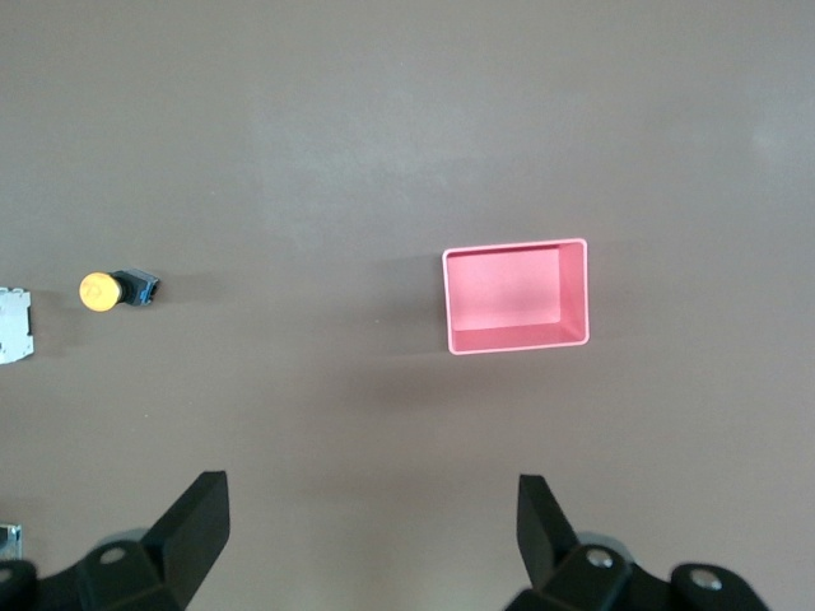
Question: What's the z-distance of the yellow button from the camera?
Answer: about 48.9cm

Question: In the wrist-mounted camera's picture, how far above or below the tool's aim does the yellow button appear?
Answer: up 3.7cm

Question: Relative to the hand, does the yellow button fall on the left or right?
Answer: left

